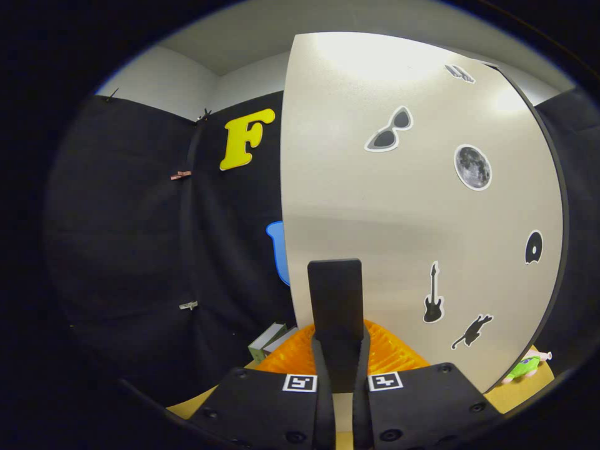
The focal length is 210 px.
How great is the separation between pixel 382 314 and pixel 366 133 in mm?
190

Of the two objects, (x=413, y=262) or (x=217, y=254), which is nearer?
(x=413, y=262)

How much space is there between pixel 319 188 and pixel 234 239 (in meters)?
0.682

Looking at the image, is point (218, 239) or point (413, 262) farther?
point (218, 239)

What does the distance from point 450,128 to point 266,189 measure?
2.137 feet

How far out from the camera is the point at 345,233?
16.3cm

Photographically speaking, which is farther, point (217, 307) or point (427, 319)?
point (217, 307)

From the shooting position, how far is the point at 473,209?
138 millimetres

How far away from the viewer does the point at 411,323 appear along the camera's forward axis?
153mm

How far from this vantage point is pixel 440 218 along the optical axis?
0.145m

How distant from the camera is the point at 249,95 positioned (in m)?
0.838

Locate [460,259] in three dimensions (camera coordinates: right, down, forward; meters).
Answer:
(0.150, 0.038, 0.143)

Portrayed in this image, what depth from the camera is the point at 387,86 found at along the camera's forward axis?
0.149m

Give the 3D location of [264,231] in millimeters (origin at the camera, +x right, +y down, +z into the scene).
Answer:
(-133, 27, 733)

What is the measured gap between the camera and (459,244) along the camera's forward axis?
0.471 ft

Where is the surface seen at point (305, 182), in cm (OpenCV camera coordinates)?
(0.4, -4.1, 17.0)

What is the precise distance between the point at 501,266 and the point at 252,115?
983 mm

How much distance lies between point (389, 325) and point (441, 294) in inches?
2.46

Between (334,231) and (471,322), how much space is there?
0.656ft

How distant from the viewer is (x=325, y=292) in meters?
0.135

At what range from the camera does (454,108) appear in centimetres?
13.2
